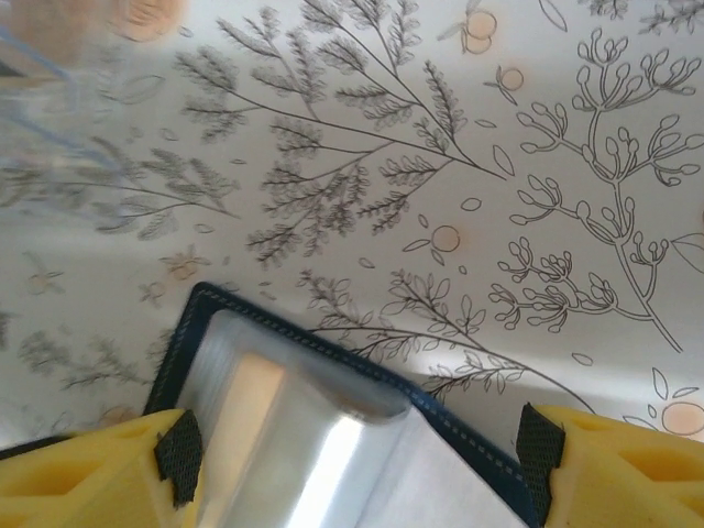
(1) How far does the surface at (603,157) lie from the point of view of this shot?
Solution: ~134 millimeters
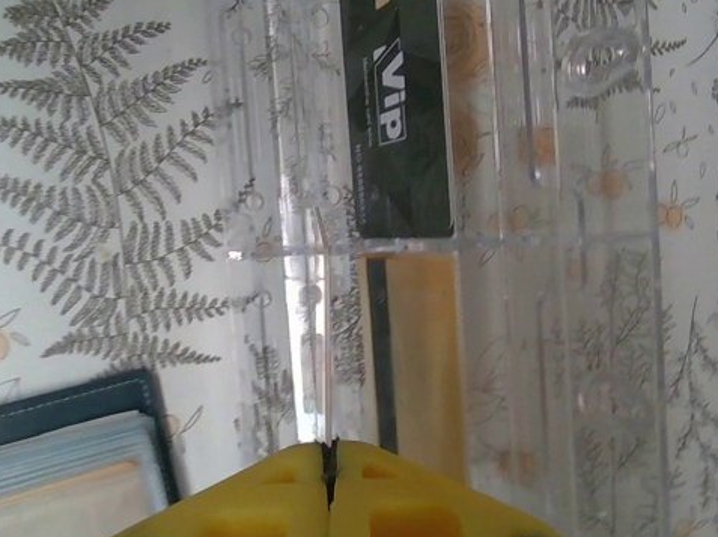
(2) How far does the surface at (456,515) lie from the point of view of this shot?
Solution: ~71 millimeters
